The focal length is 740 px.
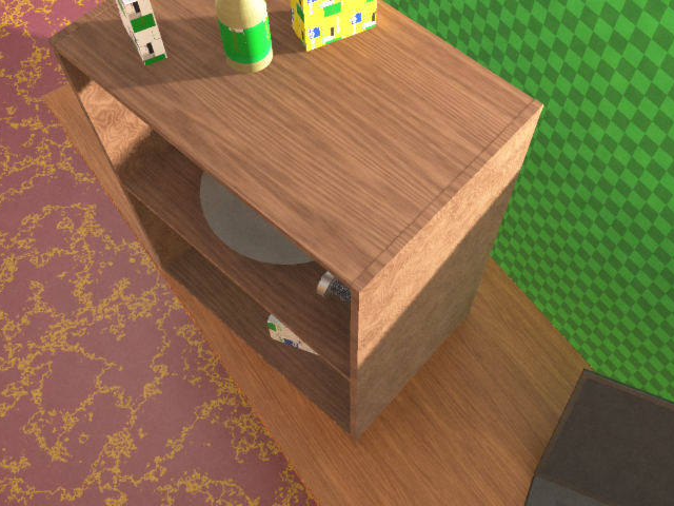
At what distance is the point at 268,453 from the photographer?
1.887 metres

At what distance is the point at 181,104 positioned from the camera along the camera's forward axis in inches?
32.18

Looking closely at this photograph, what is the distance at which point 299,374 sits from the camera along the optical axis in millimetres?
1267

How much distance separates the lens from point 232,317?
1.318 meters

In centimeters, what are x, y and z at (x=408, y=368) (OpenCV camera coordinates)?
(11.4, 18.6, 118.4)

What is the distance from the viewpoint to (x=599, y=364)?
1722 mm

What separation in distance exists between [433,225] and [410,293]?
0.441 ft

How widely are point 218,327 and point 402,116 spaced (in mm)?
652

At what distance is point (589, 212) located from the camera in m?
1.433

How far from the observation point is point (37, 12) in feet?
8.589

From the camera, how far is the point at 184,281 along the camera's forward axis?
135.3cm

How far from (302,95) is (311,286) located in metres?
0.302

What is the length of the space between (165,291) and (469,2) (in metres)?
1.174

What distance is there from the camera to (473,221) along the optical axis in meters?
0.900

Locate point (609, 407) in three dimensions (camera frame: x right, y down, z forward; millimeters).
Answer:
(406, 230, 1083)

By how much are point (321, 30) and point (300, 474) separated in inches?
28.05

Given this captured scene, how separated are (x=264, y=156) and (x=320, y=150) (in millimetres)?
59

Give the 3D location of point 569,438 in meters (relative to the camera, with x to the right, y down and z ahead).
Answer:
(0.360, 0.287, 1.128)
